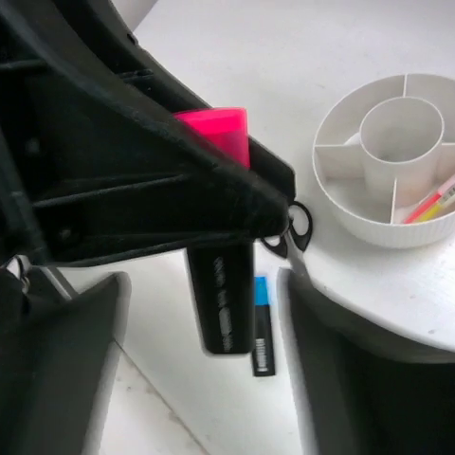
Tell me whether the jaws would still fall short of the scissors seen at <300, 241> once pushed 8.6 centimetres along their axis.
Yes
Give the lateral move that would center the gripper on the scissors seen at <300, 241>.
Looks like 99 millimetres right.
